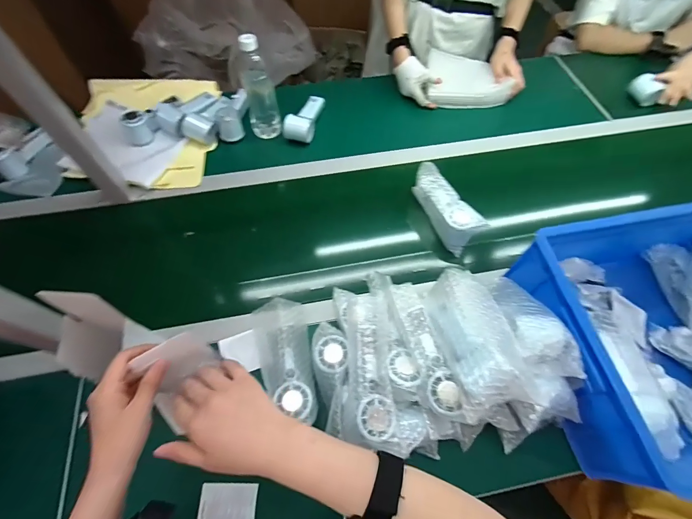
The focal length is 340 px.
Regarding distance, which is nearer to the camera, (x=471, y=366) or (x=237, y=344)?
(x=471, y=366)

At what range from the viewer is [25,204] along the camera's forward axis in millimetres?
734

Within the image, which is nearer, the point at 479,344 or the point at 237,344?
the point at 479,344

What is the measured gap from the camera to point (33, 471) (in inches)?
21.74

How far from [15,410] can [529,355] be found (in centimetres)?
78.1

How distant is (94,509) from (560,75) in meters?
1.320

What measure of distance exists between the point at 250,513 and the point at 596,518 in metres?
0.918

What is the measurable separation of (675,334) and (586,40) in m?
0.879

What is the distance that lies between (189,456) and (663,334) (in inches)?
29.44

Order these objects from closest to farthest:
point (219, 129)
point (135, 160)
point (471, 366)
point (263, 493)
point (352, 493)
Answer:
point (352, 493) → point (471, 366) → point (263, 493) → point (135, 160) → point (219, 129)

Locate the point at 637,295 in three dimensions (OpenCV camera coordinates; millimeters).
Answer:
(548, 68, 639)

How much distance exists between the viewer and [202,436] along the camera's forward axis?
30.8 cm

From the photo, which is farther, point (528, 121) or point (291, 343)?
point (528, 121)

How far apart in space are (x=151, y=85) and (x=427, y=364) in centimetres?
93.6

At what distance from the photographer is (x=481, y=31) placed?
92.2 centimetres

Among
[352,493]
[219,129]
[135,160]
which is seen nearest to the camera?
[352,493]

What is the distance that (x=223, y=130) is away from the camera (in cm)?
81.4

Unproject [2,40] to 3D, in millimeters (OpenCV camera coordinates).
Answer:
(-472, -300, 467)

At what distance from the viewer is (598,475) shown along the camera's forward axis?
1.570ft

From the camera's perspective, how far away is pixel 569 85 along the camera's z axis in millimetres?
965

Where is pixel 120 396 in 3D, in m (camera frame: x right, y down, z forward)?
(-0.217, 0.132, 0.328)

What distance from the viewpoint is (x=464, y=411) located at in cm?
39.7

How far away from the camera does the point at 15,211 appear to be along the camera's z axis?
0.733 meters
